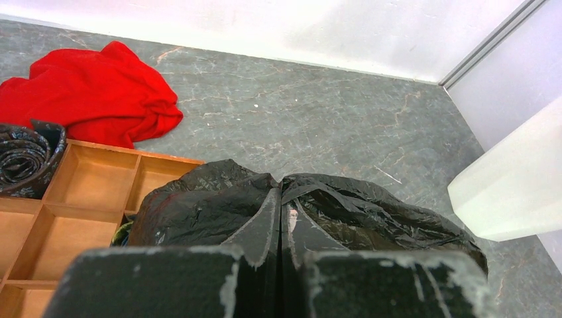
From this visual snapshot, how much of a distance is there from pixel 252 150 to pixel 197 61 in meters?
0.232

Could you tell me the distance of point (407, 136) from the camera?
691mm

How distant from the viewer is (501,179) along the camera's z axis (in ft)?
1.699

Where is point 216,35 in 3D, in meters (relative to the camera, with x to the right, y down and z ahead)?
(-0.150, -0.269, 0.616)

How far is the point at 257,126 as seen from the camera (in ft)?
1.802

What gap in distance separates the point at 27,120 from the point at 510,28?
1.045m

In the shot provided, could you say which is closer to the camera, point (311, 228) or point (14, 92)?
point (311, 228)

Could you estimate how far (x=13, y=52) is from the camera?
1.508 ft

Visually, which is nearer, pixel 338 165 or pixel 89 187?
pixel 89 187

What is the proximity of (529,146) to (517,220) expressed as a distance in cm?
14.1

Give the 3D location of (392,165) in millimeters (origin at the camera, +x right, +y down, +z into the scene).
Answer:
(231, 13, 619)

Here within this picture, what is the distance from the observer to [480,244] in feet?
1.921

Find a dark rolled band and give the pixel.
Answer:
(26, 156)

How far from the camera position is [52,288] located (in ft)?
1.012

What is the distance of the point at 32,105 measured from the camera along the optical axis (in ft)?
1.249

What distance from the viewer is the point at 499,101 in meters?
0.783

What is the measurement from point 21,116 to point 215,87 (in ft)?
0.975

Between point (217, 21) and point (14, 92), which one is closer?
point (14, 92)
